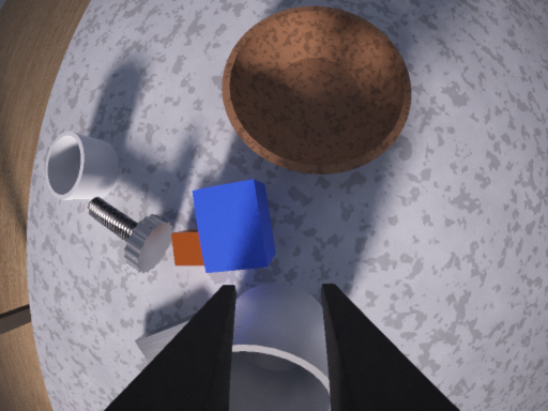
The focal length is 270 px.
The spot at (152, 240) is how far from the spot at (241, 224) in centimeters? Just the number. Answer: 6
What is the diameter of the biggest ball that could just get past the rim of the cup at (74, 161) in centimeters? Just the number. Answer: 4
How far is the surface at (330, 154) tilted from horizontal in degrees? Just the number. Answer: 48
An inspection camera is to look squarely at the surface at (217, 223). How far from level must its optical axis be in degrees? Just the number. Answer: 90
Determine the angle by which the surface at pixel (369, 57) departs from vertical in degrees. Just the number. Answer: 42
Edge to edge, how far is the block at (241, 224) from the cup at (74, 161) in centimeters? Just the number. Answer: 8
